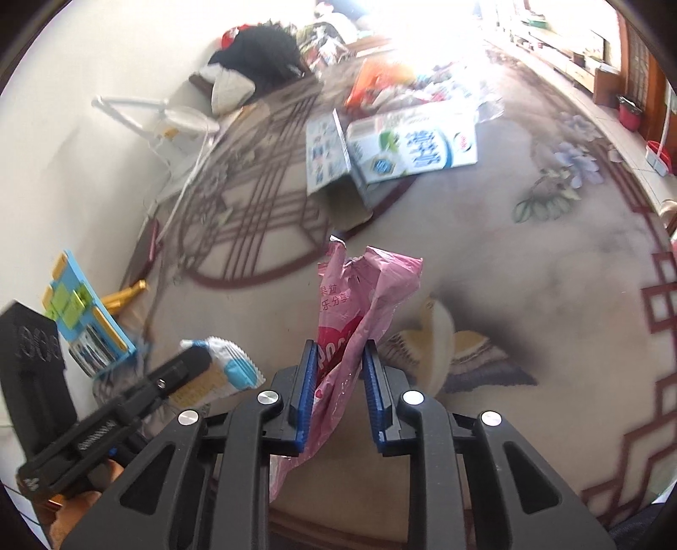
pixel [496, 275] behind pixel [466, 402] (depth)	2.4 centimeters.
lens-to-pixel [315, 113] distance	37.0 centimeters.
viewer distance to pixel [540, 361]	11.9 centimeters.
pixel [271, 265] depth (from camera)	24.3 centimeters.
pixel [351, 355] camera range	11.0 centimeters.
